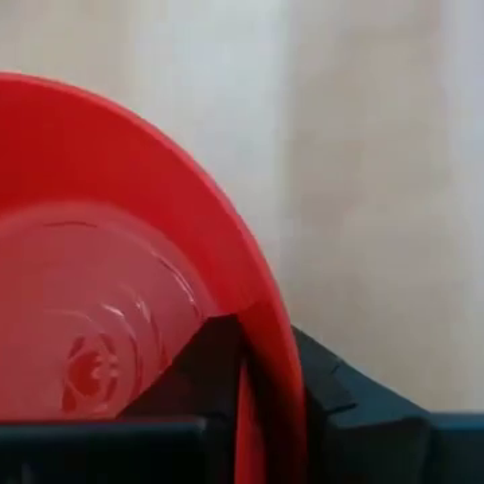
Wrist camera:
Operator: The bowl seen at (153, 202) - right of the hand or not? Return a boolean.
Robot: false
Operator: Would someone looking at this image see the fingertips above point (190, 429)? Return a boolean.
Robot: true
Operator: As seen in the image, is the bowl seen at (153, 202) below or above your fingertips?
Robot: above
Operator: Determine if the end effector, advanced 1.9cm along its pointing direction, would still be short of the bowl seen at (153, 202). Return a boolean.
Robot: false
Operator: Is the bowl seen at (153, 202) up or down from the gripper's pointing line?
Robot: up
